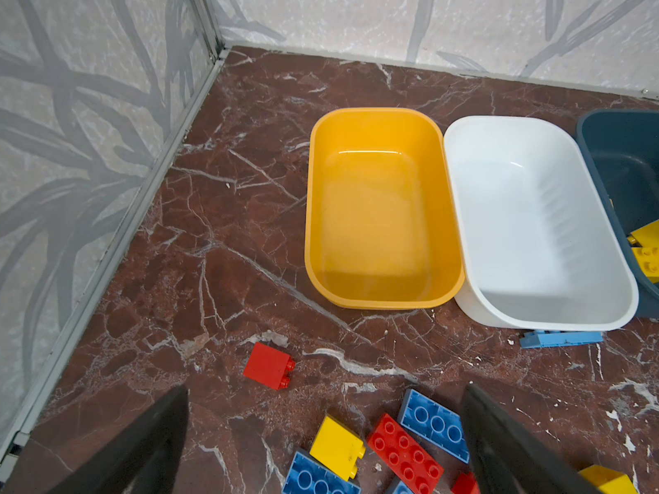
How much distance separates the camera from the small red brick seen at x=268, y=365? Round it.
About 11 inches

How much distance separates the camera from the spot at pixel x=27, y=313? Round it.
About 13 inches

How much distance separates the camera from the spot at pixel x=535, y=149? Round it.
About 15 inches

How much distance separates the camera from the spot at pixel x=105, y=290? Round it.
About 13 inches

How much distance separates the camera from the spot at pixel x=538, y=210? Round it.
About 15 inches

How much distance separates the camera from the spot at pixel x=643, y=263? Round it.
About 12 inches

